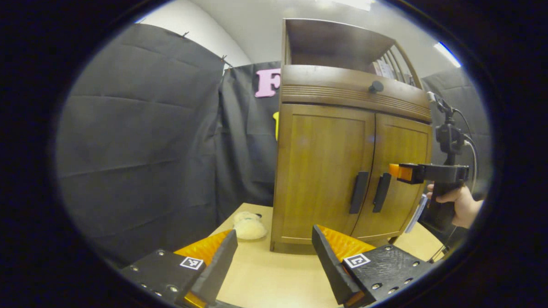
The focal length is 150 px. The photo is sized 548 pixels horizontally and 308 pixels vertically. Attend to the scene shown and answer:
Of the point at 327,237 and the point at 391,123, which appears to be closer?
the point at 327,237

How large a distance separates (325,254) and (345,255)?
0.018 metres

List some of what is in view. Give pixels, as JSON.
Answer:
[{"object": "black cloth wall", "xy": [140, 139]}]

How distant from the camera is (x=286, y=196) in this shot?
390mm

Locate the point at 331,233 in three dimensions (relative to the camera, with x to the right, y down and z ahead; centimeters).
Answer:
(5.6, 8.6, 11.4)

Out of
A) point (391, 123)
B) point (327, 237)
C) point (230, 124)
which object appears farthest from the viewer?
point (230, 124)

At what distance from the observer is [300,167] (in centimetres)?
37.3

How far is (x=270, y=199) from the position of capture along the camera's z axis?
1.103 metres

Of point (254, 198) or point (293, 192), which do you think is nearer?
point (293, 192)

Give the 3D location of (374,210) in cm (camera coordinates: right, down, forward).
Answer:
(29.0, 18.0, 31.8)

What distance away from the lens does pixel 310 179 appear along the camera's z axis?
37.2cm

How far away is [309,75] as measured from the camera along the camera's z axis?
340 mm

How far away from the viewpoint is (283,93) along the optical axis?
1.171ft

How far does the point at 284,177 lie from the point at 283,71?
1.094 feet

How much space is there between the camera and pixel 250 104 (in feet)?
3.580

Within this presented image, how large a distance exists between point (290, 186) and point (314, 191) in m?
0.067

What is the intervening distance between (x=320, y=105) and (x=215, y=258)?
38.8 centimetres

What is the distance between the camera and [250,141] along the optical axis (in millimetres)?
1107
